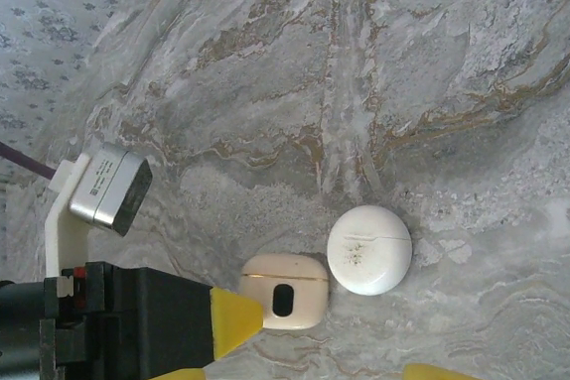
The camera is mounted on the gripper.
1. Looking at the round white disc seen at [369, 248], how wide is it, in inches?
around 1.9 in
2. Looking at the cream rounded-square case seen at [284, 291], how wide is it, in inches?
around 2.2 in
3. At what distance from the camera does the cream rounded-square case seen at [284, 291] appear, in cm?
around 23.9 cm
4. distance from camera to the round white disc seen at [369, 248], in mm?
around 205 mm
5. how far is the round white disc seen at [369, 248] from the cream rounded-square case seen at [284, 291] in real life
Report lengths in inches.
around 2.5 in
